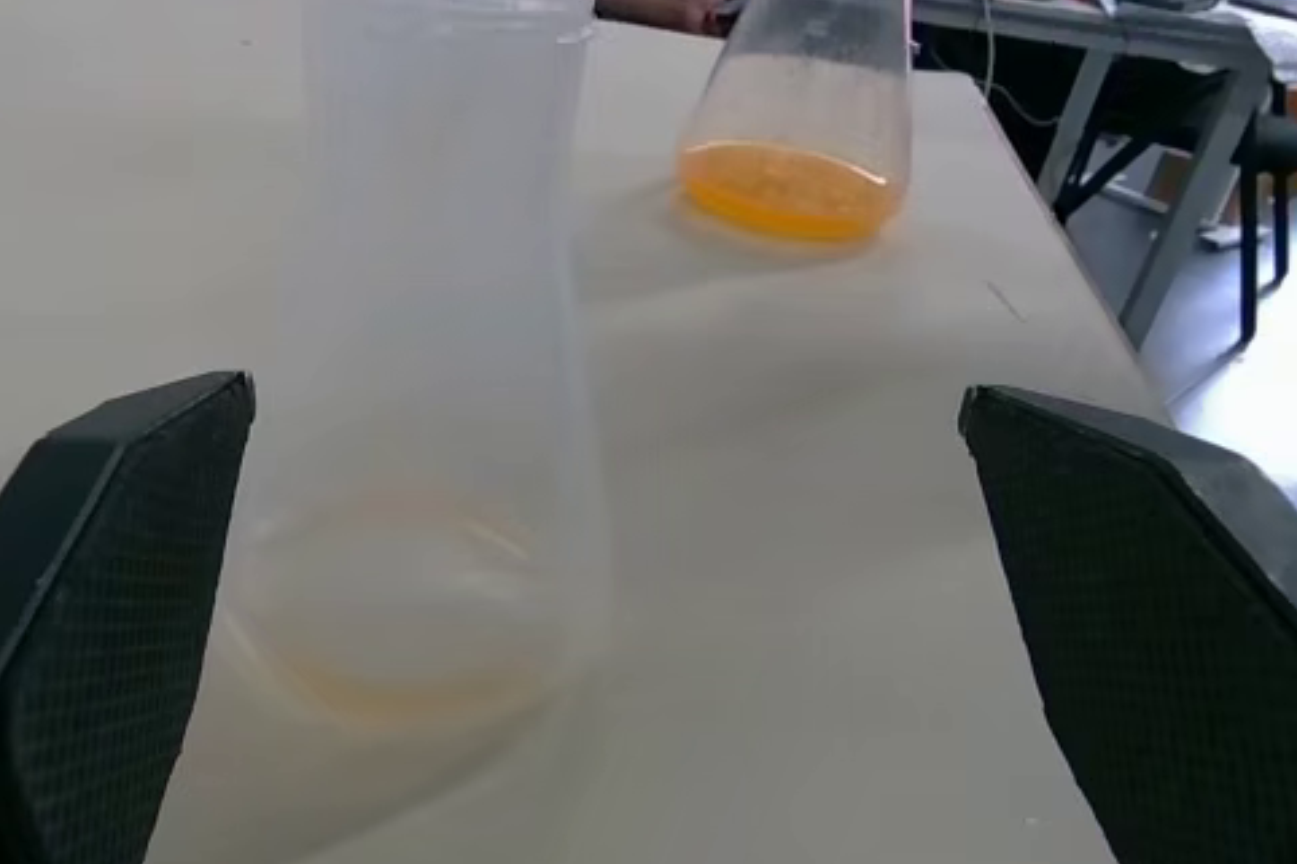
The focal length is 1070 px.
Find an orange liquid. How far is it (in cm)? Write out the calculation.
Location: (770, 189)
Edge pixels: (678, 168), (891, 214)
Span in the image = √((891 - 678)² + (214 - 168)²) = 218 px
Real span ≈ 8.6 cm
Distance = focal length · real span / span in the image = 1070 · 8.6 / 218 = 42.2 cm
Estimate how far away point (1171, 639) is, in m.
0.069
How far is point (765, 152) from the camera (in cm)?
41.3
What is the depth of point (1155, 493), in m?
0.072
